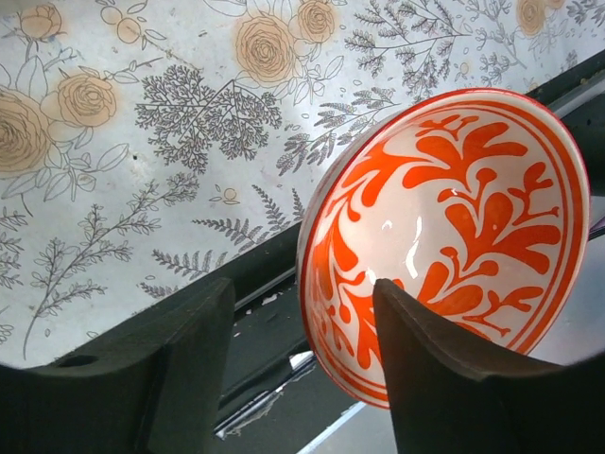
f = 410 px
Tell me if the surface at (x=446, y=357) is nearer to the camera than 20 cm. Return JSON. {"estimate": true}
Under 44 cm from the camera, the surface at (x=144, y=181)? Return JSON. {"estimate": true}
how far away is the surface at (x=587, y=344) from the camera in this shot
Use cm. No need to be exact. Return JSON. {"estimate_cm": 48}
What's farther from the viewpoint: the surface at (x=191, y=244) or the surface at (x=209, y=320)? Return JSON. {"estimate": "surface at (x=191, y=244)"}
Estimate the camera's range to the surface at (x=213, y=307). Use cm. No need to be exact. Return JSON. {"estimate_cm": 11}
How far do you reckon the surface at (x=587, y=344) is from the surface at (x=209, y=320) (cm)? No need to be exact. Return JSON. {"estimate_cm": 55}
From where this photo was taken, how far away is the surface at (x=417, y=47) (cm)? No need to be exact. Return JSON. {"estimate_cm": 30}
